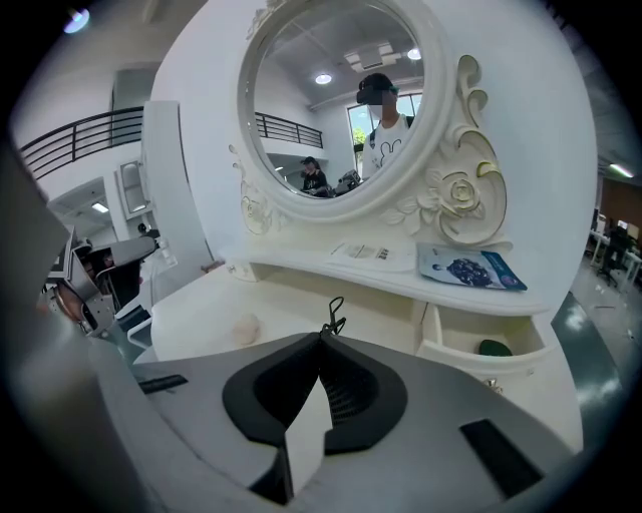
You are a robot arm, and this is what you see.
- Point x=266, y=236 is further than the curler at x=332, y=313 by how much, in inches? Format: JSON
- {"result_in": 8.4}
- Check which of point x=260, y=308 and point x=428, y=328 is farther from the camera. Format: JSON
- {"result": "point x=260, y=308"}
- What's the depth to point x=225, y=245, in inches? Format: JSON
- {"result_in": 29.5}
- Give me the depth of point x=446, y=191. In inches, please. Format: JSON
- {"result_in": 6.8}
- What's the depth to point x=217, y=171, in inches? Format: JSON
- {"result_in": 19.7}
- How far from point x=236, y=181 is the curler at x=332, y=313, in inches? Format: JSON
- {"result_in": 19.6}
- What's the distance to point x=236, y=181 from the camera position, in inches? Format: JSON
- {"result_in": 17.3}
